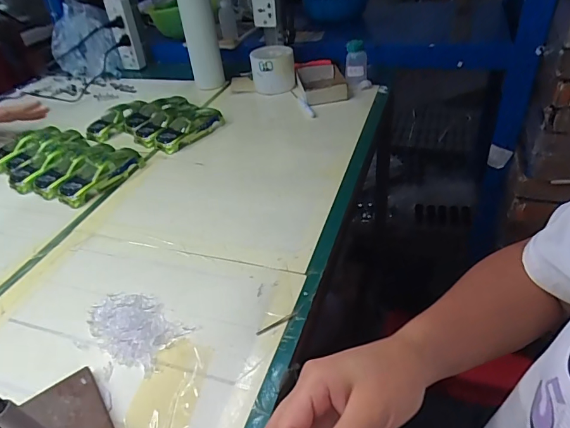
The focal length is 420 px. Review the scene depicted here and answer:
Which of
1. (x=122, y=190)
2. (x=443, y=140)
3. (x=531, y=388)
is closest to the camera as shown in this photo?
(x=531, y=388)

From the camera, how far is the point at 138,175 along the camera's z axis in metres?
0.62

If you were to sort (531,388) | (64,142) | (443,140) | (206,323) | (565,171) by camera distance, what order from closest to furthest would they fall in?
(531,388)
(206,323)
(64,142)
(565,171)
(443,140)

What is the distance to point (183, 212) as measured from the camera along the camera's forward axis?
550 millimetres

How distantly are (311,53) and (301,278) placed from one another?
2.031ft

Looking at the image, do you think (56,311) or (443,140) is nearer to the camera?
(56,311)

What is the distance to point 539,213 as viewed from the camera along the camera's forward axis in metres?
0.81

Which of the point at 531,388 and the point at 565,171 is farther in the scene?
the point at 565,171

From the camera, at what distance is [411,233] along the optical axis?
1.17 metres

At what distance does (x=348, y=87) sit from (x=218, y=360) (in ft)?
1.89

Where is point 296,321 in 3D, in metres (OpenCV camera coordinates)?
(0.011, 0.103, 0.396)

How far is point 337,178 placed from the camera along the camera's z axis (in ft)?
1.89

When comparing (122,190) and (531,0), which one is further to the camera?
(531,0)

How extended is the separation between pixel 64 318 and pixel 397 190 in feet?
3.31

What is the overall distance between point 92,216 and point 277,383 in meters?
0.34

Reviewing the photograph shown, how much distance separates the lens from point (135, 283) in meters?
0.45

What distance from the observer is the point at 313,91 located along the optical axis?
76.4 cm

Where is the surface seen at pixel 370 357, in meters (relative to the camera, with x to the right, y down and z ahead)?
(0.053, 0.088, 0.255)

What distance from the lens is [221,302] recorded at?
423mm

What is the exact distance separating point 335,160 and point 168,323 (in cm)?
33.7

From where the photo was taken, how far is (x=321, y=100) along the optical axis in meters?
0.77

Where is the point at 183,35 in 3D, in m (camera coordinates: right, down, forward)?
(-0.238, -0.419, 0.975)

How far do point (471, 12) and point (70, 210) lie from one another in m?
0.94
